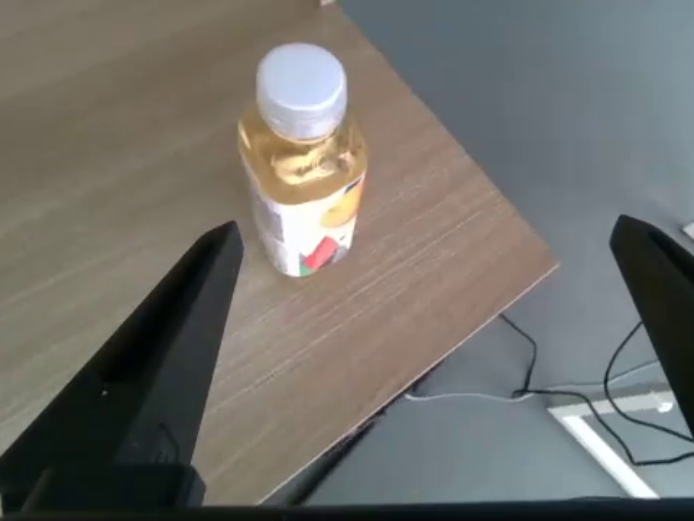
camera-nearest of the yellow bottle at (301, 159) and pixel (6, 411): yellow bottle at (301, 159)
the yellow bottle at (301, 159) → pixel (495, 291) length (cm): 22.2
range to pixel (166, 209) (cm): 38.7
